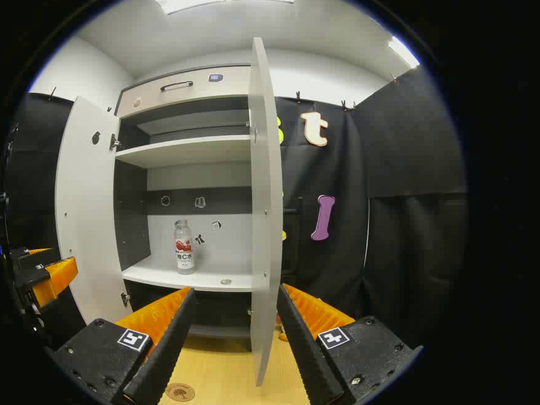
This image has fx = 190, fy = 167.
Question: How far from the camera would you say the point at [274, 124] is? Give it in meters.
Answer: Approximately 0.223 m.

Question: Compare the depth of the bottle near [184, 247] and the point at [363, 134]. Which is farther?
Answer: The point at [363, 134] is the more distant one.

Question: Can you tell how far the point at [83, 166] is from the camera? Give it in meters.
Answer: Estimated at 0.291 m.

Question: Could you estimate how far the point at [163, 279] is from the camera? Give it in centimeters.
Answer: I'd estimate 43.8 cm.

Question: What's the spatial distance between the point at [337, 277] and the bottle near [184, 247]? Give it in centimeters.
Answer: Around 98.2 cm.

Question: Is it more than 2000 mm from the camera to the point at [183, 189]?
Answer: nope

